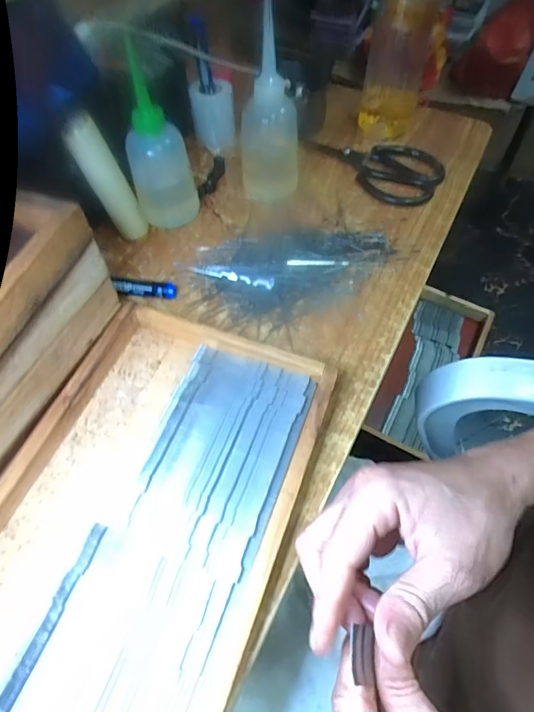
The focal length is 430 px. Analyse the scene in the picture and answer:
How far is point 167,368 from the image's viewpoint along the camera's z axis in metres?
0.375

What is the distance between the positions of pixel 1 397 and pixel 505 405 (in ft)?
1.610

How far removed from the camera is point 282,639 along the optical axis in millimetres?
413

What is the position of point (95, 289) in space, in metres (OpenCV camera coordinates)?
(-0.137, -0.053, 0.341)

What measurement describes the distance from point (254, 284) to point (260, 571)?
0.254 m

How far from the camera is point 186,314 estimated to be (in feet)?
1.352

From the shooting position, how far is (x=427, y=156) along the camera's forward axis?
54.2 cm

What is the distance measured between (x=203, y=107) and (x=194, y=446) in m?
0.419

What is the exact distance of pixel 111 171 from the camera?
405 millimetres

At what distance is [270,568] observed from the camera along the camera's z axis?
28.4cm

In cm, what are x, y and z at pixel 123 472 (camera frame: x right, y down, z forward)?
(-10.9, 8.8, 32.4)

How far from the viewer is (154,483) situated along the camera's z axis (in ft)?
1.041

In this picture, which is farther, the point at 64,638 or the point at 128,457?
the point at 128,457

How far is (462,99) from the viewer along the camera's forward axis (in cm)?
156.8

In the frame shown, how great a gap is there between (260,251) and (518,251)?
140.0 centimetres

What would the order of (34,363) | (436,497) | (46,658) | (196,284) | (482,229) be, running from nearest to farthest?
(436,497)
(46,658)
(34,363)
(196,284)
(482,229)

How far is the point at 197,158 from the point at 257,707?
1.930ft

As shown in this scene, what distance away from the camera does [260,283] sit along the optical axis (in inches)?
16.61

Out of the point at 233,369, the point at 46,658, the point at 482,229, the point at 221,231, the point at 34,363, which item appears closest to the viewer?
the point at 46,658

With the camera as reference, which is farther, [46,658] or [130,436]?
[130,436]

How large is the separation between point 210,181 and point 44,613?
447 mm

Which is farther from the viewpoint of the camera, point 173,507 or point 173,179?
point 173,179

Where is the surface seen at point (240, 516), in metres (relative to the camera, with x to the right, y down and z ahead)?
(-0.019, 0.112, 0.300)
